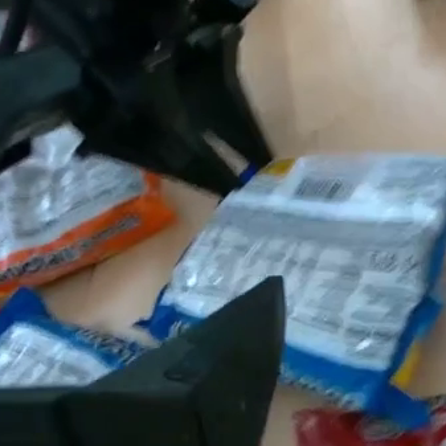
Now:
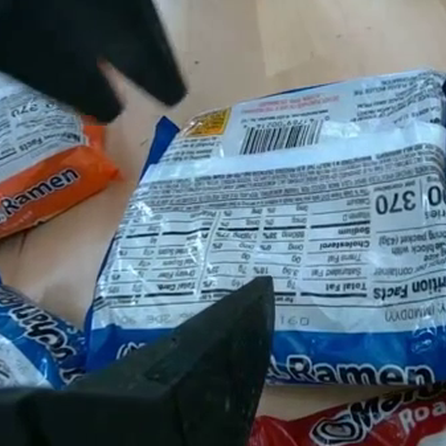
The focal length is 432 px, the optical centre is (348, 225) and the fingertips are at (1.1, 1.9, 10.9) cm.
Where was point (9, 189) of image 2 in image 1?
[84, 232]
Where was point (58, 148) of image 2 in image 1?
[125, 197]
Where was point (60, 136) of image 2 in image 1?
[126, 187]
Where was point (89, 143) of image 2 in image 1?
[149, 192]
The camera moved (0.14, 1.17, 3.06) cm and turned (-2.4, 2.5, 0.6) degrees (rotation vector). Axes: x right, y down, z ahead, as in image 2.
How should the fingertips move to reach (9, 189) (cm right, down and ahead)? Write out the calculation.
In image 1: (84, 232)
Lens distortion: small
Without the rotation = (84, 232) rotated by (2.4, -2.5, -0.6) degrees = (57, 217)
Parallax in x = 57 - 9 = 48 px
Pixels from centre = 57 - 348 = -291 px
Depth = (focal length · move right - pixels from centre · move ahead) / parallax = (432 · 0.14 - (-291) · 3.06) / 48 = (60.48 - (-890.46)) / 48 = 950.94 / 48 = 19.8 cm
Right of the camera ≈ -15.7 cm
Down from the camera ≈ -1.6 cm
Offset = (right, down, depth) - fingertips = (-15.7, -1.6, 19.8) - (1.1, 1.9, 10.9) = (-16.8, -3.5, 8.9) cm
Would closing now pinch that exact spot? no
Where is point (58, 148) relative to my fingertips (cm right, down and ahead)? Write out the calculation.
In image 1: (125, 197)
Lens distortion: small
Without the rotation = (125, 197) rotated by (2.4, -2.5, -0.6) degrees = (99, 180)
Parallax in x = 99 - 58 = 41 px
Pixels from centre = 99 - 348 = -249 px
Depth = (focal length · move right - pixels from centre · move ahead) / parallax = (432 · 0.14 - (-249) · 3.06) / 41 = (60.48 - (-761.94)) / 41 = 822.42 / 41 = 20.1 cm
Right of the camera ≈ -13.7 cm
Down from the camera ≈ -3.6 cm
Offset = (right, down, depth) - fingertips = (-13.7, -3.6, 20.1) - (1.1, 1.9, 10.9) = (-14.8, -5.5, 9.2) cm
Would closing now pinch that exact spot? no
